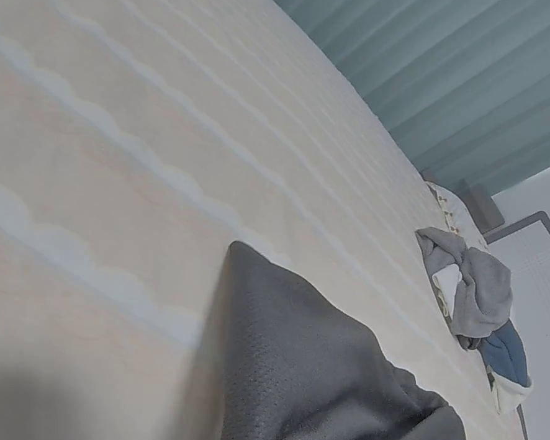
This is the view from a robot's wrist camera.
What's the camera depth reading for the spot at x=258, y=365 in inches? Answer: 4.0
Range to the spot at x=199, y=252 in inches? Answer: 6.1
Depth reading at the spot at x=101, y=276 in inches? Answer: 4.3
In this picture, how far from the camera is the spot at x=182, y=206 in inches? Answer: 6.4
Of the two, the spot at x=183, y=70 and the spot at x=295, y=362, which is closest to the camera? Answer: spot at x=295, y=362
